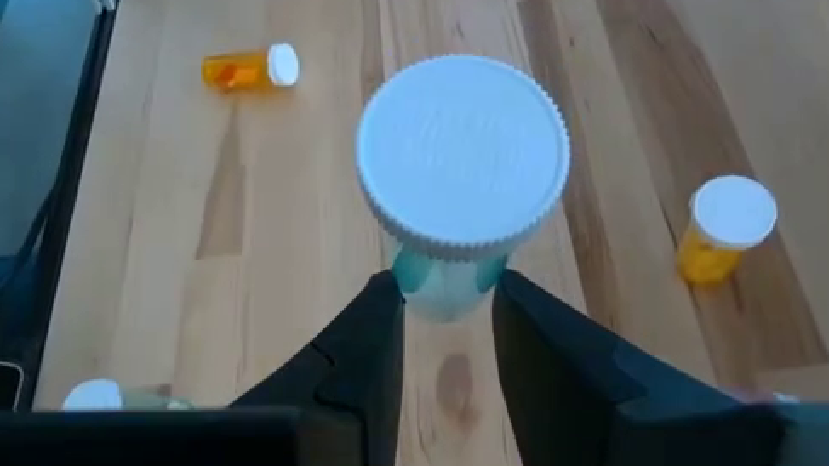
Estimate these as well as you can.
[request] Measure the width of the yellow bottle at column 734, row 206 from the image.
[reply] ~2.3 cm
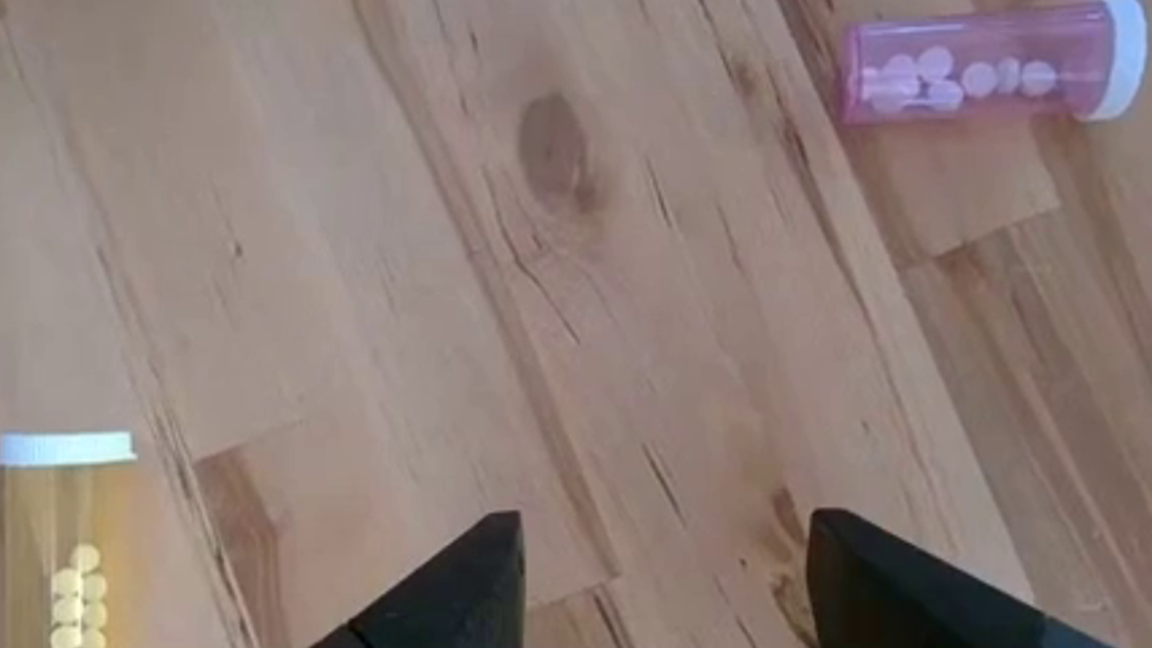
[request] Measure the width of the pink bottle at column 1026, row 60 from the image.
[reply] ~2.4 cm
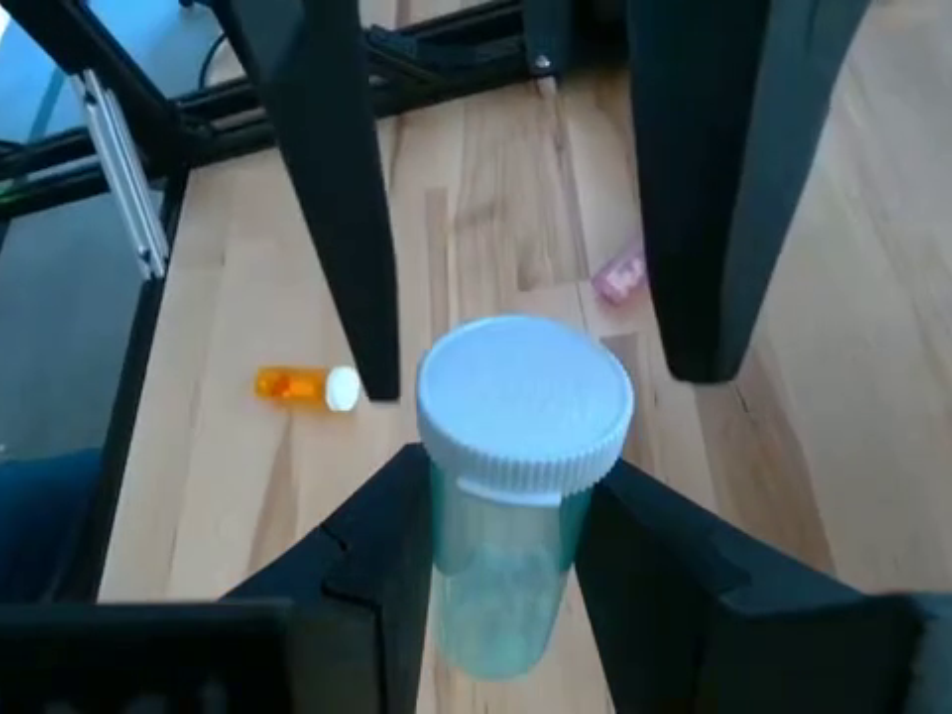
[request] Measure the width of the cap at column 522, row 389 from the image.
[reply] ~2.7 cm
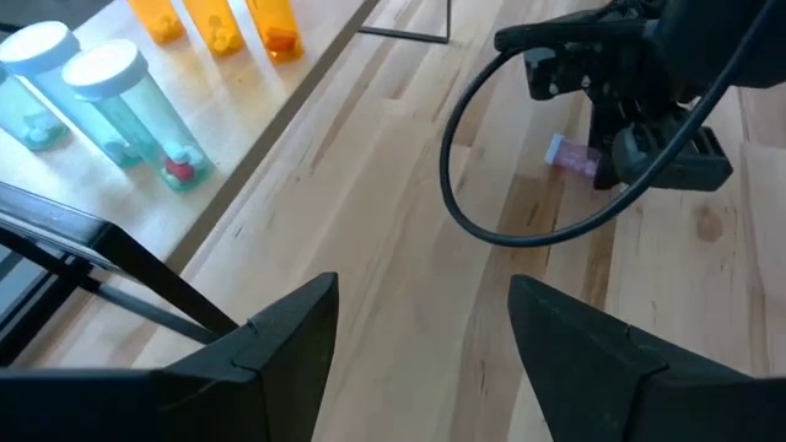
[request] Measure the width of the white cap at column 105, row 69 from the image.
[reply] ~2.5 cm
